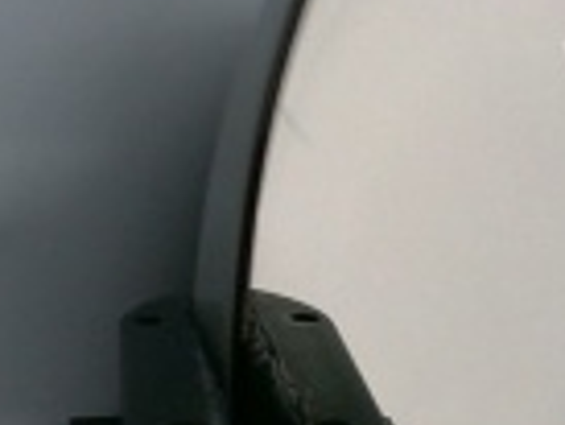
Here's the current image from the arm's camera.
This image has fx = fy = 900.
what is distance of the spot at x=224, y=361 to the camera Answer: 3.5 inches
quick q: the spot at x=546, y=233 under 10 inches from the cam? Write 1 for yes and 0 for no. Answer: 1
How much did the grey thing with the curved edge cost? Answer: I can't tell its price from a photo.
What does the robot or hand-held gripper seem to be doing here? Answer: It seems to be holding a thin, curved-edged object between its two dark fingers.
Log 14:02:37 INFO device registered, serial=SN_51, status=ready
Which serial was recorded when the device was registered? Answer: The recorded serial was SN_51.
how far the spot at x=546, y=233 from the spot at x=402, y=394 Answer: 1.9 inches
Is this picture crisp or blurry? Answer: Rather blurry and low in detail.
